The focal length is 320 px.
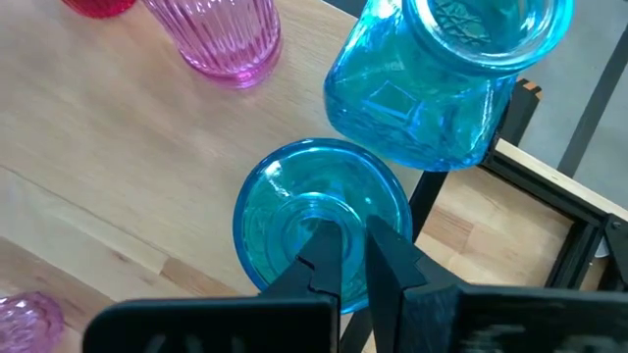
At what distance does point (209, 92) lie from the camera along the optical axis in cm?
20.7

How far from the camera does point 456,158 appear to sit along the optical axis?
0.12 metres

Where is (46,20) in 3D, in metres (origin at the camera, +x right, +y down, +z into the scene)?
(-0.179, -0.102, 0.206)

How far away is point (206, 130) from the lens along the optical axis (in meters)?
0.20

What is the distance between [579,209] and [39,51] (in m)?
0.50

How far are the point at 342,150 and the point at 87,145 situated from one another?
17.8 cm

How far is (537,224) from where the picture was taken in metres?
0.36

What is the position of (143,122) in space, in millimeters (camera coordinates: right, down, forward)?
(-113, -35, 203)

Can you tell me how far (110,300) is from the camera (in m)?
0.33

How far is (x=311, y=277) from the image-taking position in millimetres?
64

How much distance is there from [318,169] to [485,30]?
0.07 m

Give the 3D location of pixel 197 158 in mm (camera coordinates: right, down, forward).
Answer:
(-78, -11, 202)

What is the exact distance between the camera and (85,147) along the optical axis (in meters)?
0.20

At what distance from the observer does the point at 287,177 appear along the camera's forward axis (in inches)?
4.43

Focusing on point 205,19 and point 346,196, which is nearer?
point 346,196

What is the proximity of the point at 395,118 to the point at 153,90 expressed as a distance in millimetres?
166

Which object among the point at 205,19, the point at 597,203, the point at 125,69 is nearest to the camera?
the point at 205,19

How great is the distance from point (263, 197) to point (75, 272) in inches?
13.11

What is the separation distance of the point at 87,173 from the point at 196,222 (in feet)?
0.25

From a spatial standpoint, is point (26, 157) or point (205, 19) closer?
point (205, 19)

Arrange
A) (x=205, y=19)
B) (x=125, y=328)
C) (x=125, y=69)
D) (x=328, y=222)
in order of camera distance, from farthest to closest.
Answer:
(x=125, y=69) > (x=205, y=19) > (x=328, y=222) > (x=125, y=328)

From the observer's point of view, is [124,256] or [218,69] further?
[124,256]

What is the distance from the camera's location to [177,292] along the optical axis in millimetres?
332
